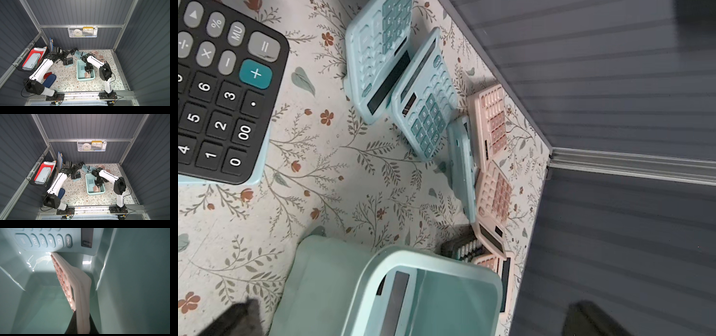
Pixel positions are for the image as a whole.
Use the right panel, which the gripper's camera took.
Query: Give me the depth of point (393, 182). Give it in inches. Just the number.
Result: 17.2
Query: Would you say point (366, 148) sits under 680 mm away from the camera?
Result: yes
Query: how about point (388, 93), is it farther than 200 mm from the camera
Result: yes
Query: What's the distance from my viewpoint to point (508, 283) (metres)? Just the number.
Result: 0.664
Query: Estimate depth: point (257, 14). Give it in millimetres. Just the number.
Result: 273
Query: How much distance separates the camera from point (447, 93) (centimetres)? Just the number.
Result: 47.6
